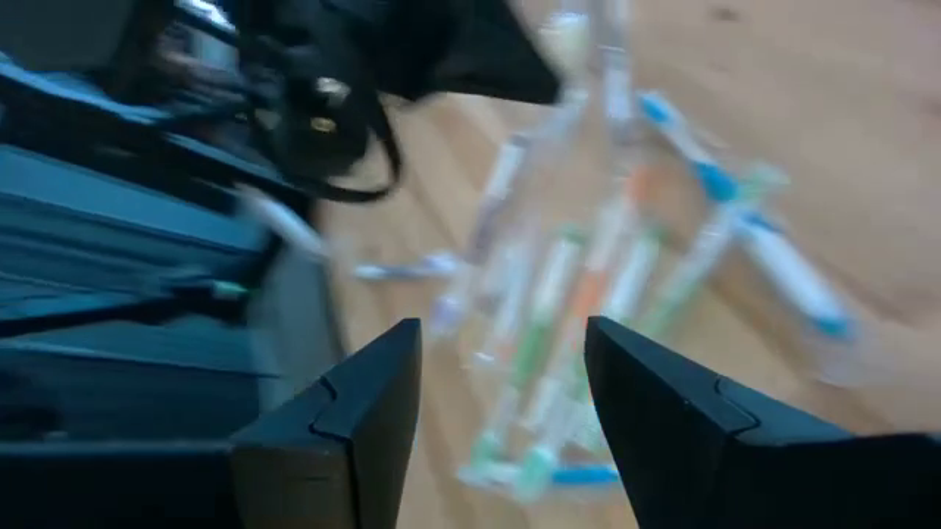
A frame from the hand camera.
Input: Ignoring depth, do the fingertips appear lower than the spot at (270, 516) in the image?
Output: No.
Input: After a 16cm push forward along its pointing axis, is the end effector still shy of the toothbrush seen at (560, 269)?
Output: yes
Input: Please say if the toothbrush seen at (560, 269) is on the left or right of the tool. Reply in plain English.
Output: Pretty sure it's right.
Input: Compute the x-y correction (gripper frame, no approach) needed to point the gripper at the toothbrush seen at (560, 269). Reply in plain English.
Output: Move 5.5cm to the right and 7.0cm down.
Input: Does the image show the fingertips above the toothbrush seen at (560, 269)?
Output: No.
